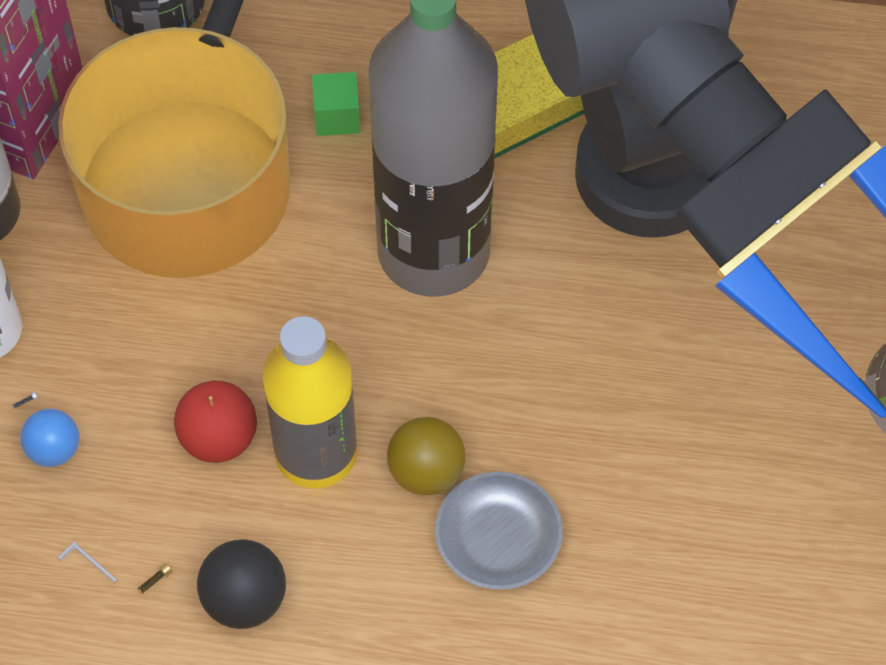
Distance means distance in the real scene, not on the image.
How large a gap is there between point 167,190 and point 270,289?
0.121 meters

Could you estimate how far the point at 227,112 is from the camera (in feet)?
5.504

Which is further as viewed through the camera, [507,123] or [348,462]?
[507,123]

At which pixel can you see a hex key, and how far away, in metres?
(88,558), 1.491 metres

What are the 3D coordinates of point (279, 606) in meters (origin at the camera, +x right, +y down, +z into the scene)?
(-0.113, 0.190, 1.448)

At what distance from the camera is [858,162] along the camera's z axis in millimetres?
1239

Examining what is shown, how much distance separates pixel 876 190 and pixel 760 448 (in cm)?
34.7

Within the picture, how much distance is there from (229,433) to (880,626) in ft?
1.575

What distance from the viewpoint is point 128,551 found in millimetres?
1498

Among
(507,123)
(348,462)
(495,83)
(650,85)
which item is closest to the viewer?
(650,85)

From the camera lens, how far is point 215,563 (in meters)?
1.431

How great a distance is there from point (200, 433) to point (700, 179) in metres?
0.435

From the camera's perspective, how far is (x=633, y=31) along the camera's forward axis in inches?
47.88

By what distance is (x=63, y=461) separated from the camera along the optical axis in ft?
4.955

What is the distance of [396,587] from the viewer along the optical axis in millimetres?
1485

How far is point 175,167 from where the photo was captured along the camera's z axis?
165.2 cm

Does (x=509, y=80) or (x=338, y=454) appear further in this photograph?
(x=509, y=80)

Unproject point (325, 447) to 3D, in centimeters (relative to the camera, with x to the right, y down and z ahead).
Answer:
(-8.3, 8.1, 146.6)
